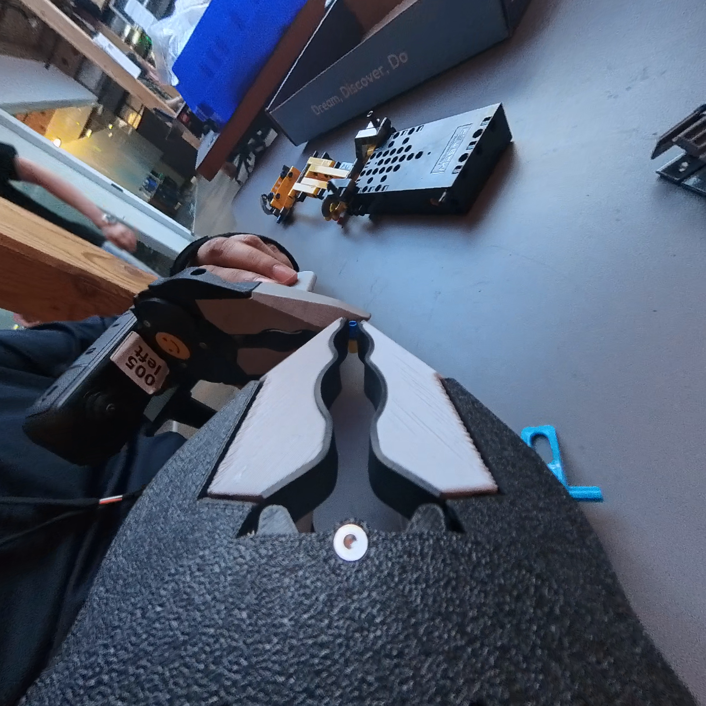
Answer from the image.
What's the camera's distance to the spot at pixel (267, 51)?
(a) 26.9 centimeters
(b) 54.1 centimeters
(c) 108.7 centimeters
b

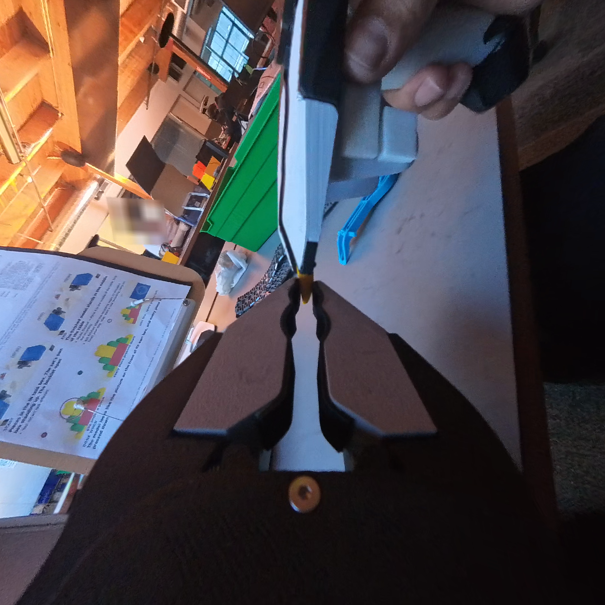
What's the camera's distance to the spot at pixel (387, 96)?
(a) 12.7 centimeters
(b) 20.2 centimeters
a

